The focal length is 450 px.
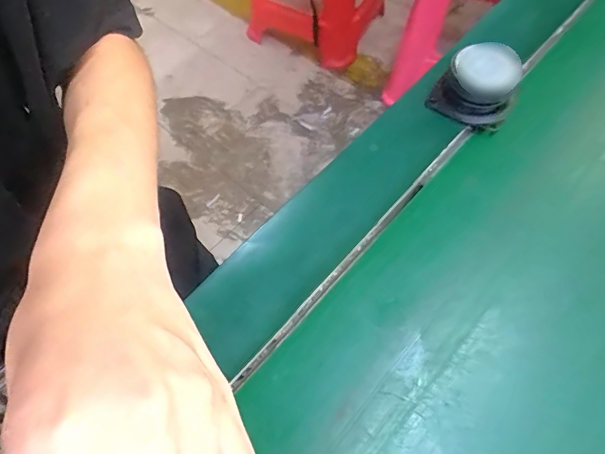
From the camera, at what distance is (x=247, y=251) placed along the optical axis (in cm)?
26.3

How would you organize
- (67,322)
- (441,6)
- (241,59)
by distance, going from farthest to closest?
(241,59), (441,6), (67,322)

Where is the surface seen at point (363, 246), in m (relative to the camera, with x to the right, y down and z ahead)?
(0.036, 0.012, 0.274)

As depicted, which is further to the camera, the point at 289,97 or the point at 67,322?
the point at 289,97

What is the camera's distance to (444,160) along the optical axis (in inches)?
11.83

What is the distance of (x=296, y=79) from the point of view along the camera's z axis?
4.487 feet

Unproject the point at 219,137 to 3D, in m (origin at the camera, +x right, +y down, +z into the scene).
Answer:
(-0.231, -0.249, 1.257)

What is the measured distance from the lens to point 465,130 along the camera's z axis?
1.009ft

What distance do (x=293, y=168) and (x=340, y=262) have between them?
92.8 centimetres

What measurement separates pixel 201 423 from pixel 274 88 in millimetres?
1281

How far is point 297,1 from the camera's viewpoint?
5.242ft

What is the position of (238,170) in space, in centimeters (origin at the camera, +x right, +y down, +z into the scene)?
(-17.1, -15.2, 120.5)

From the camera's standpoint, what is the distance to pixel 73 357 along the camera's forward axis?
0.446 feet

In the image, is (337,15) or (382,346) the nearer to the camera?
(382,346)

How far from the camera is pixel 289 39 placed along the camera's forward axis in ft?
4.46

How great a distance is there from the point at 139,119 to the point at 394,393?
21.5 centimetres

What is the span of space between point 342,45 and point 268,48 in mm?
246

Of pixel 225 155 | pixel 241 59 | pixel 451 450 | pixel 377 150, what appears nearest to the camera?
pixel 451 450

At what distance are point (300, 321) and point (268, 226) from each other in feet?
0.20

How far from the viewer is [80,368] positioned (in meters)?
0.13

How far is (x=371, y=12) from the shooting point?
131.1 cm

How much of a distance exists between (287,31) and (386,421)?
1300 mm

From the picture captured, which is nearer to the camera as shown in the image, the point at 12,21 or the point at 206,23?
the point at 12,21
